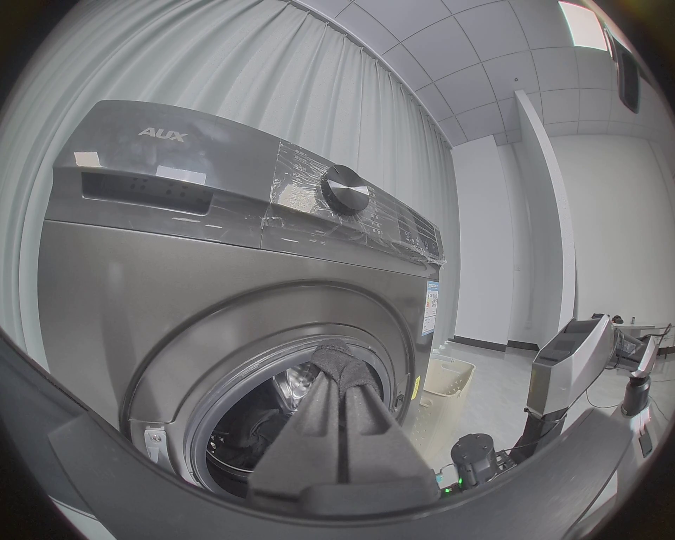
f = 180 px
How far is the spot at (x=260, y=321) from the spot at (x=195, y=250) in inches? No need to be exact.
3
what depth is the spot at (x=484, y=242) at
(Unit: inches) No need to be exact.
80
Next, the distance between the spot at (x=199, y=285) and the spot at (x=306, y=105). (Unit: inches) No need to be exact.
45
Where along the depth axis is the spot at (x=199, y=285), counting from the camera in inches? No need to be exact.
5
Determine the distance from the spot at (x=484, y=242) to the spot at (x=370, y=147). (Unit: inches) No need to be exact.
80
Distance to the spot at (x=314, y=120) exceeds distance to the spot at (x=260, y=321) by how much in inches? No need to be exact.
26
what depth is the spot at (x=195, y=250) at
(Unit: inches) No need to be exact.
5
